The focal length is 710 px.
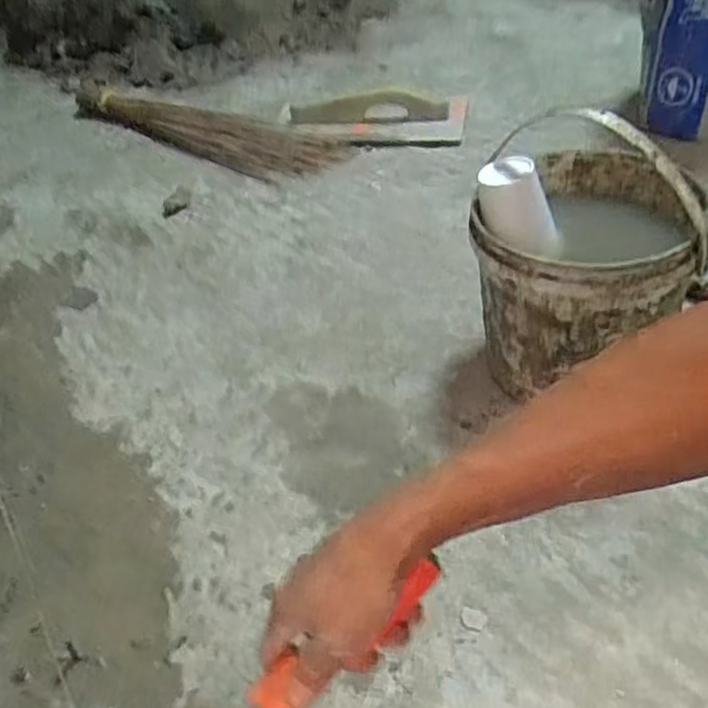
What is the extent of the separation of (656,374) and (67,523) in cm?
55.1

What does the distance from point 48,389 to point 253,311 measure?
0.25m

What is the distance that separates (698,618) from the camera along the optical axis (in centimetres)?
53.0

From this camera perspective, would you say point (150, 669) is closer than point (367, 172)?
Yes

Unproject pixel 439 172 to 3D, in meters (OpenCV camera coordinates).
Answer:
(0.128, -0.271, 1.066)

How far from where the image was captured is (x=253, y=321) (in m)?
0.85

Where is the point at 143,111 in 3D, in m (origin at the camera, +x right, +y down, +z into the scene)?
(-0.371, -0.428, 1.255)

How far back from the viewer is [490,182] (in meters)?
0.62

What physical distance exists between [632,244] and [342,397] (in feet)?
1.04

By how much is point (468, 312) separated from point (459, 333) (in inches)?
1.25

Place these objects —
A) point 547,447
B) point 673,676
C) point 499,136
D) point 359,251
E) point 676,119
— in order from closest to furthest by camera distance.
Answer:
point 547,447 < point 673,676 < point 359,251 < point 676,119 < point 499,136

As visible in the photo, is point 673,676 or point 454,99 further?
point 454,99

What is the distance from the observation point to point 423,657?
1.748 feet

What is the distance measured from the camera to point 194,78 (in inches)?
56.33

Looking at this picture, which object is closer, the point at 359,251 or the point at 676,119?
the point at 359,251

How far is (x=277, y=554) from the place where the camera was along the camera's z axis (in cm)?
60.8

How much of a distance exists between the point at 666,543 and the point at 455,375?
0.26 metres

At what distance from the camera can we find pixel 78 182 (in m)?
1.15

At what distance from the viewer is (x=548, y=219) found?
0.64 m

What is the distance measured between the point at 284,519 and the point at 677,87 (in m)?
0.84

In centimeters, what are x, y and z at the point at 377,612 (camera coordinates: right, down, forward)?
(1.2, 13.1, 36.2)

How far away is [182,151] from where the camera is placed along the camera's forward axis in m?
1.17

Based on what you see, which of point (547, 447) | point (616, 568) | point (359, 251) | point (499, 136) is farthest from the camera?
point (499, 136)
